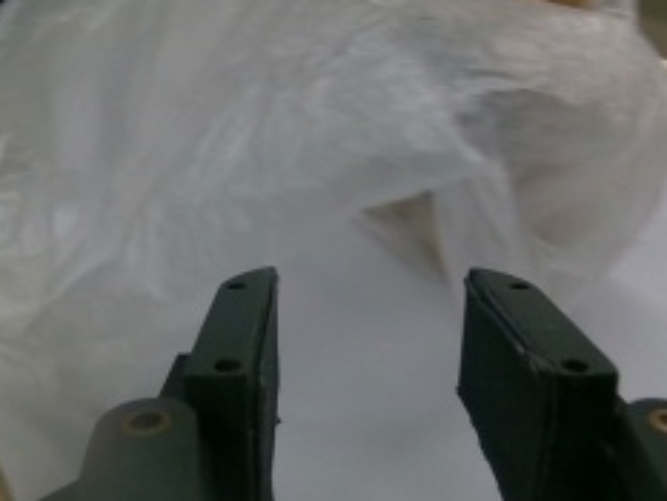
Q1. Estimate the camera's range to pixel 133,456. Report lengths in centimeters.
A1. Pixel 133,456 sits about 6.1 cm away.

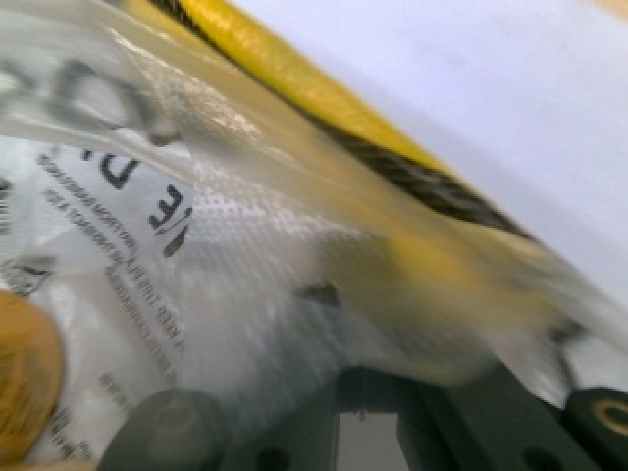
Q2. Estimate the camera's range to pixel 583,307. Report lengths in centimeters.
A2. Pixel 583,307 sits about 10.9 cm away.

